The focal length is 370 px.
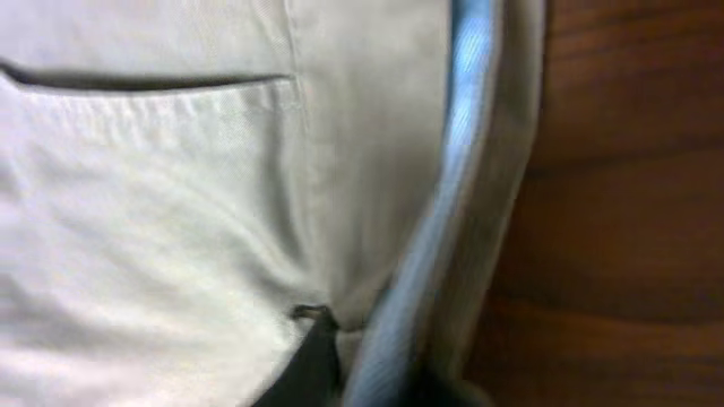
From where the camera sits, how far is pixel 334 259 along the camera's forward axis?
0.110m

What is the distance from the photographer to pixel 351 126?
0.362 ft

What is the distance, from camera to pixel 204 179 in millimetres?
126

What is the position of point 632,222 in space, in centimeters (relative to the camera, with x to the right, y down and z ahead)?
(6.4, 0.5, 8.5)

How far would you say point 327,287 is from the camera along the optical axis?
0.110 m

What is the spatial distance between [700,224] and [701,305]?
18mm

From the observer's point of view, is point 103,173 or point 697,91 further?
point 103,173

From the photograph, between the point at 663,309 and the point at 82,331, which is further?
the point at 82,331

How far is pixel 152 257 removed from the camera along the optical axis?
0.133 meters

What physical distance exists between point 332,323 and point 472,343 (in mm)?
40

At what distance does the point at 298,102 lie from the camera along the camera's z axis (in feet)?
0.378

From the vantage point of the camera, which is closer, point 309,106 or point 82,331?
point 309,106

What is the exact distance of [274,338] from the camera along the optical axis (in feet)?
0.383

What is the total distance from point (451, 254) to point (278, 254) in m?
0.054

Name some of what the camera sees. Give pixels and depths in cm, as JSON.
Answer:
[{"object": "shorts", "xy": [170, 226], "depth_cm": 13.1}]

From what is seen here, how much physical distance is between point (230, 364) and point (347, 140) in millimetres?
85

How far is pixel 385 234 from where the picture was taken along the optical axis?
10.6cm

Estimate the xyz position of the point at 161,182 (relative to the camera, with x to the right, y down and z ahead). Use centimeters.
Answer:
(-7.1, -0.7, 13.2)
